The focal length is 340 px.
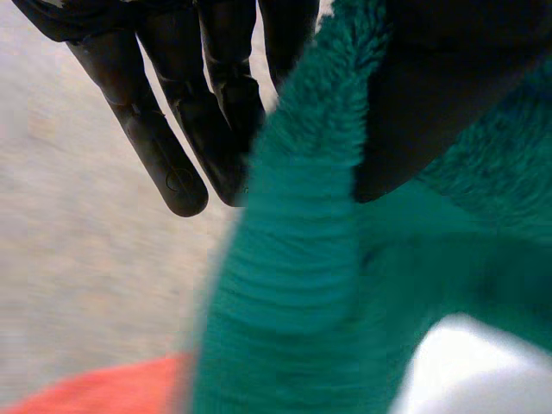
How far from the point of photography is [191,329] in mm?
535

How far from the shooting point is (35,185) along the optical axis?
0.47m

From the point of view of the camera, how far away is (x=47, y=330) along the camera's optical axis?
1.559 feet

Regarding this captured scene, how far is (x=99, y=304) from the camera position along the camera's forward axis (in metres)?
0.50

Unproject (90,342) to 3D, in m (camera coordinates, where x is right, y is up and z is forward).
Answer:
(-0.273, -0.195, 0.491)

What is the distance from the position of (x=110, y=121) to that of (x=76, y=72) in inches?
3.27

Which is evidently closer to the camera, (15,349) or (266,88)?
(15,349)

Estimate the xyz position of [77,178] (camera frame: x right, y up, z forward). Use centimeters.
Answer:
(-29.2, 4.5, 49.2)

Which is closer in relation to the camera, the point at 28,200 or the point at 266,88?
the point at 28,200

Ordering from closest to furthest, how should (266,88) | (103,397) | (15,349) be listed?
(103,397) → (15,349) → (266,88)

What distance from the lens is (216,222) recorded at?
55.1 cm

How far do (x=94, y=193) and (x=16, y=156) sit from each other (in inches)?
4.36

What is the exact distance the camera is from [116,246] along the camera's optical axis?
0.51m

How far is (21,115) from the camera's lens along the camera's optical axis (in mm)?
472

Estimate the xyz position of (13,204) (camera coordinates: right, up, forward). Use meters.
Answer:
(-0.367, 0.007, 0.467)

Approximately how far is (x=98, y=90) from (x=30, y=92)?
88 millimetres

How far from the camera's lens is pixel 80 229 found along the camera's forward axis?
1.611ft

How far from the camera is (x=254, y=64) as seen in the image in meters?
0.58

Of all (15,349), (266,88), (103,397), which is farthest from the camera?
(266,88)

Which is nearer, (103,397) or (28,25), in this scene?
(103,397)

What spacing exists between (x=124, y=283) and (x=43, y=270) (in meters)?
0.11

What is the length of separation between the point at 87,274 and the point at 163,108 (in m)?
0.28

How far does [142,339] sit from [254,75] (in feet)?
1.52
